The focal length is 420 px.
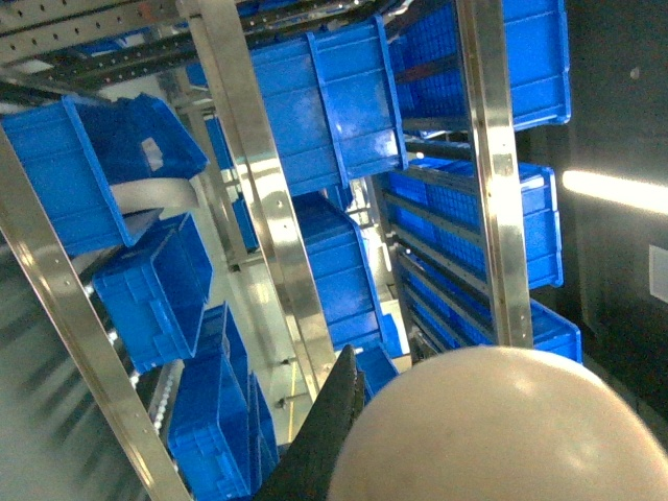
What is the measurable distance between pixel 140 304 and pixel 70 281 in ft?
0.625

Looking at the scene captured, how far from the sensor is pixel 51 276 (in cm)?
97.0

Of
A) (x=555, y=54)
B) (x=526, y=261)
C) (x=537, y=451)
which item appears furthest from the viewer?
(x=526, y=261)

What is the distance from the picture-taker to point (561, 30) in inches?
36.46

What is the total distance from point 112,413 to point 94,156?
2.166 ft

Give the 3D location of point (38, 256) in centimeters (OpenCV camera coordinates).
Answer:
(-69.9, -0.7, 95.1)

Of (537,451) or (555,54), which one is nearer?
(537,451)

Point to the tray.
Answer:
(350, 280)

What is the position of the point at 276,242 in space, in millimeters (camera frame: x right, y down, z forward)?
(-162, -40, 1004)

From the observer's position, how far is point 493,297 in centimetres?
107.5

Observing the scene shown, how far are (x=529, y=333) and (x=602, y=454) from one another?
1.163 m

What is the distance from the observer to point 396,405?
75mm

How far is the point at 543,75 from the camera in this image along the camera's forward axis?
0.959 m

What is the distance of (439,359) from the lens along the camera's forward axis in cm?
8.1

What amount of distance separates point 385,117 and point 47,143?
767mm

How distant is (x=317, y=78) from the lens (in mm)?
944

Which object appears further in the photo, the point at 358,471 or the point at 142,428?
the point at 142,428

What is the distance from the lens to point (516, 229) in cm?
106.6
